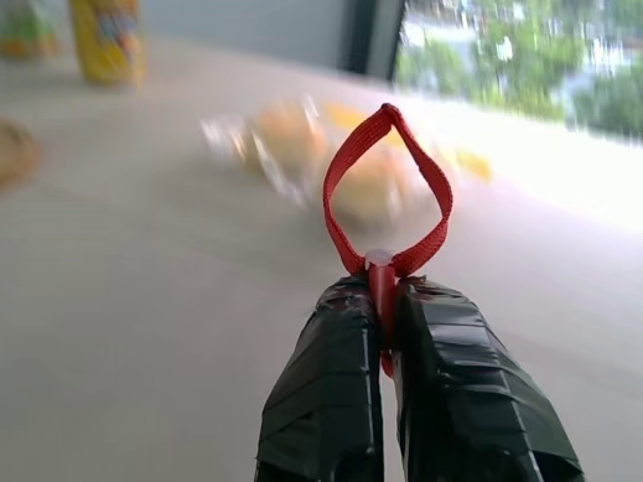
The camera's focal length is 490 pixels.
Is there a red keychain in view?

Yep

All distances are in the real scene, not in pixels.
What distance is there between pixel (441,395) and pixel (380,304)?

Roughly 3.0 cm

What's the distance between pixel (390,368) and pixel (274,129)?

Roughly 33.2 cm

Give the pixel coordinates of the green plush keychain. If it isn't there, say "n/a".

n/a

